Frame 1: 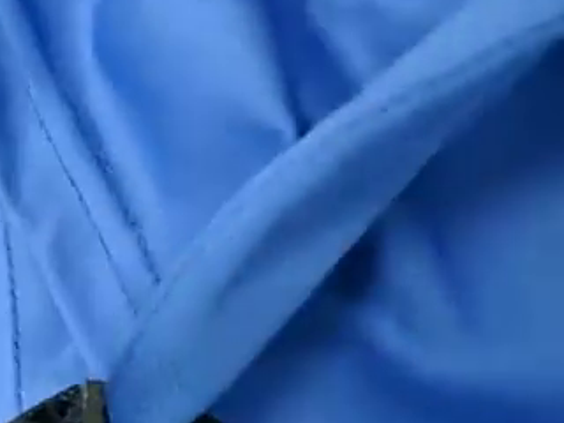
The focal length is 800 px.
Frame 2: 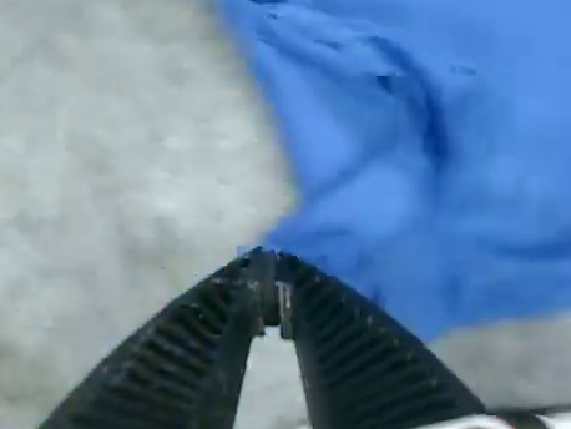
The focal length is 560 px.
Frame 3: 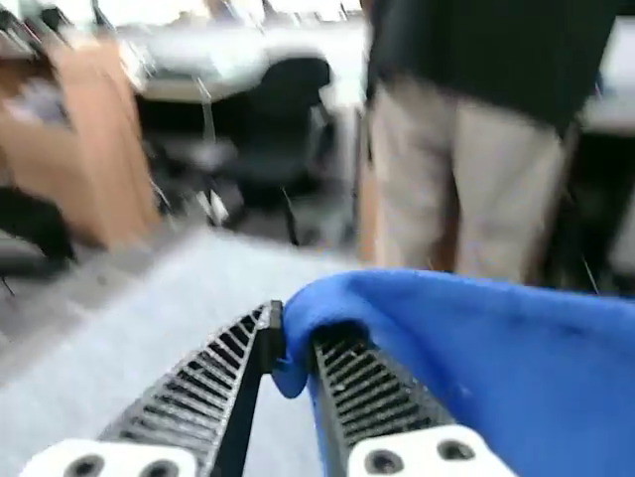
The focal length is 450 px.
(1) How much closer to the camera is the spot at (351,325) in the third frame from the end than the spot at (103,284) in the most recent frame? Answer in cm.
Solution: 123 centimetres.
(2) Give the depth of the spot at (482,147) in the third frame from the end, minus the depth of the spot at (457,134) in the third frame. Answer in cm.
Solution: -58 centimetres.
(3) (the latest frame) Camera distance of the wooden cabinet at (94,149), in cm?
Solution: 141 centimetres.
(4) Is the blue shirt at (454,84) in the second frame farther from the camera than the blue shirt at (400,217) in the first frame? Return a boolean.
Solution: True
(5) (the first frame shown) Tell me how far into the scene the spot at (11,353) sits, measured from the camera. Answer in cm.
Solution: 14 centimetres.
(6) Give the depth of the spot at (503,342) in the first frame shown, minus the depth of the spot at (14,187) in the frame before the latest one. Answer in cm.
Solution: -6 centimetres.
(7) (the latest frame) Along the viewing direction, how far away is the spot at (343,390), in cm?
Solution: 9 centimetres.
